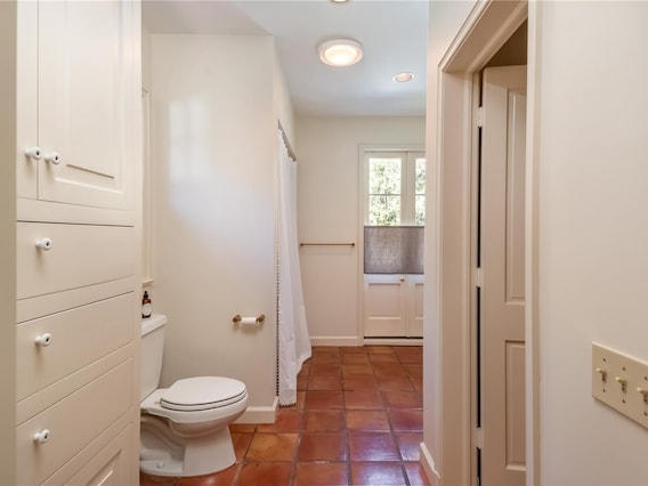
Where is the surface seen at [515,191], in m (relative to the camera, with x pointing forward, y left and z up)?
(1.50, -0.83, 0.23)

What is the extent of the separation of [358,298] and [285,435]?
6.15 ft

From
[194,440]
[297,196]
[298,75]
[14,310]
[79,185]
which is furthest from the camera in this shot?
[297,196]

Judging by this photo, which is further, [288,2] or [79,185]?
[288,2]

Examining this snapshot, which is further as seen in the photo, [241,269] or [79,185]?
[241,269]

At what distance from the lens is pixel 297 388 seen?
2790 mm

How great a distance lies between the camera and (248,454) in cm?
196

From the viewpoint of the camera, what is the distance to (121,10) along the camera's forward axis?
39.4 inches

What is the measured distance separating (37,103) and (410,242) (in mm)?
3506

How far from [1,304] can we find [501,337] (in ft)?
5.32

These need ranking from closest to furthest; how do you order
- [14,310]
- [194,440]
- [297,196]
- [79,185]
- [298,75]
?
1. [14,310]
2. [79,185]
3. [194,440]
4. [298,75]
5. [297,196]

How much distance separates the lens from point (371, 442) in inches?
81.6

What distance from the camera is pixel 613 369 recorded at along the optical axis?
63cm

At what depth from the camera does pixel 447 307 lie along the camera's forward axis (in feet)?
5.03

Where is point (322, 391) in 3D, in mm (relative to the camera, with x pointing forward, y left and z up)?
(2750, 11, -1178)

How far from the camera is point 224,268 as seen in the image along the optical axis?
7.57ft

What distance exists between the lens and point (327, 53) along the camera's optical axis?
7.92ft

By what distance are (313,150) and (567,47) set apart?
322 cm

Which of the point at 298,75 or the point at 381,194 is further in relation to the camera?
the point at 381,194

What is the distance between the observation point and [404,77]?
9.42ft

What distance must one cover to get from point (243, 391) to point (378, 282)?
7.49ft

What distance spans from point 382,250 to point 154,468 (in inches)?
110

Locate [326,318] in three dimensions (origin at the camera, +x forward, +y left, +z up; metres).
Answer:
(3.82, -0.04, -0.83)
